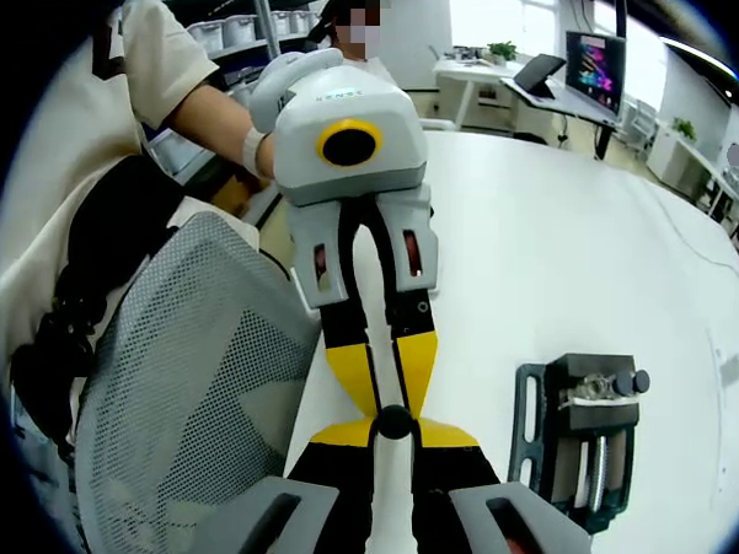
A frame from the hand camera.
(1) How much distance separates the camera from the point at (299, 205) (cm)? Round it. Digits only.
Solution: 14
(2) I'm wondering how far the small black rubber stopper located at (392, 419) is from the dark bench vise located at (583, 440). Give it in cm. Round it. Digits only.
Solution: 17
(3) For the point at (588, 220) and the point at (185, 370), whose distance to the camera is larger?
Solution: point at (588, 220)
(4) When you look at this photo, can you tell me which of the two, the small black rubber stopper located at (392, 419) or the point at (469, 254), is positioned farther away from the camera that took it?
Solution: point at (469, 254)
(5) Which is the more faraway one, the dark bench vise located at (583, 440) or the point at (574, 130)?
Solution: point at (574, 130)
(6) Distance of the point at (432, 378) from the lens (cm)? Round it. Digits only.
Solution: 20
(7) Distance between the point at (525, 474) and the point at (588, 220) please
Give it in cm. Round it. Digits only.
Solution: 36
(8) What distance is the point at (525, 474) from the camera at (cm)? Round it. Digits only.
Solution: 13
